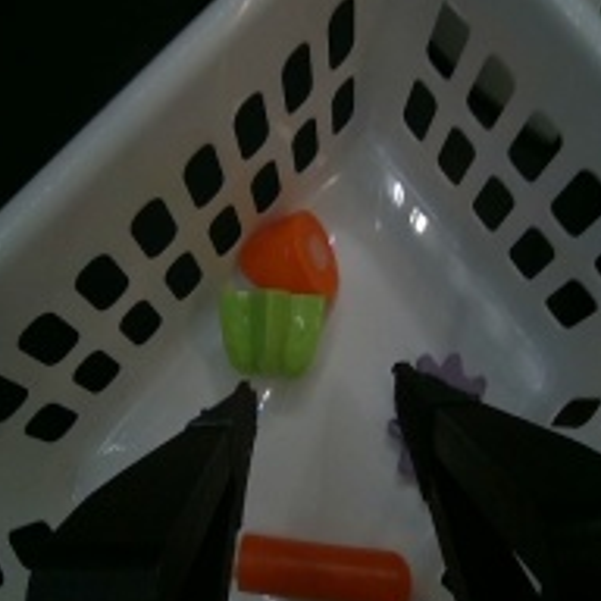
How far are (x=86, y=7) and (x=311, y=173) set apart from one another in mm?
157

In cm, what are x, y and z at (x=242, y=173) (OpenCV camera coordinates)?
(-2.5, -4.1, 21.2)

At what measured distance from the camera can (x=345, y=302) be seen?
25.4cm

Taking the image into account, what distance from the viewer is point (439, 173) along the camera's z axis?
0.813ft

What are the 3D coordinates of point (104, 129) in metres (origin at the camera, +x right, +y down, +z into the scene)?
(-0.061, -0.040, 0.155)

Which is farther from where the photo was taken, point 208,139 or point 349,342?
point 349,342

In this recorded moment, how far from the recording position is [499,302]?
0.25 meters

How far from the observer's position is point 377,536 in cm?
23.2

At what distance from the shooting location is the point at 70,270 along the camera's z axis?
6.74 inches

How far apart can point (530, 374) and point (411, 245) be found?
7.8cm

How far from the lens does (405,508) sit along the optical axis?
0.23 m

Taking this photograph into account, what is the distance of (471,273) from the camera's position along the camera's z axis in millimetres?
254

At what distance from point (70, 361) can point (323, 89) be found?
0.451 ft

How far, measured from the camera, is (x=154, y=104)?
0.524ft

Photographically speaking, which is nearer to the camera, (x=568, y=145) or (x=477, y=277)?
(x=568, y=145)

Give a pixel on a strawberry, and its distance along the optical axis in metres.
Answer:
[286,255], 0.235 metres

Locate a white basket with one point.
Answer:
[511,167]

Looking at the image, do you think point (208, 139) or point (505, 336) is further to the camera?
point (505, 336)

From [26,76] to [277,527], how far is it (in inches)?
9.18
